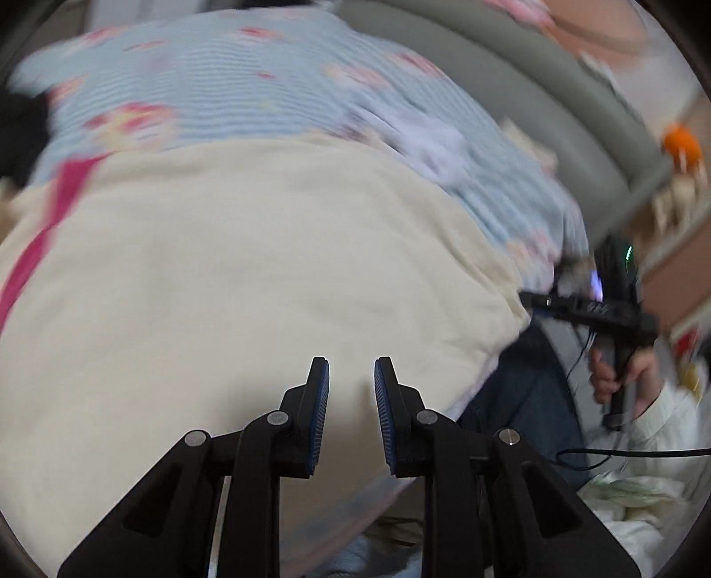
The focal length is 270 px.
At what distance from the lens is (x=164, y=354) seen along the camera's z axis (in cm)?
11.2

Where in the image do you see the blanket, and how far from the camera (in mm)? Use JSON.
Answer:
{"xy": [231, 84], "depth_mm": 307}

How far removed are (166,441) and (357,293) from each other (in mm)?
144

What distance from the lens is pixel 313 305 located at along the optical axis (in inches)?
6.48

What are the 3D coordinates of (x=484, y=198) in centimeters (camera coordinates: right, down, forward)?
(20.1, -14.5, 35.7)

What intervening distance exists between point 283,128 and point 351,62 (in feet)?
1.305

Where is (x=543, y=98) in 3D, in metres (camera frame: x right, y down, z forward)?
(0.581, -0.589, 0.501)

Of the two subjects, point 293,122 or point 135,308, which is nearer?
point 135,308

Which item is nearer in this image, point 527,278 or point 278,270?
point 278,270

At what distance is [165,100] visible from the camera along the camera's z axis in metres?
0.223

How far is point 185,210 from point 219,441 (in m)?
0.147

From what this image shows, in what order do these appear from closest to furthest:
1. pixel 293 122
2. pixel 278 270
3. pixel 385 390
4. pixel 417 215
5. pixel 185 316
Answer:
pixel 385 390 → pixel 185 316 → pixel 278 270 → pixel 417 215 → pixel 293 122

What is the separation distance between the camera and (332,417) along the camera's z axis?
13.8cm

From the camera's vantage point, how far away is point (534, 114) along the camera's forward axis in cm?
52.7

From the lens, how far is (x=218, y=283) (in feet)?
0.469

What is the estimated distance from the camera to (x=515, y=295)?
0.262 metres

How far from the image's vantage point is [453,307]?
0.214 m

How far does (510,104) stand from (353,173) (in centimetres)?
72.7
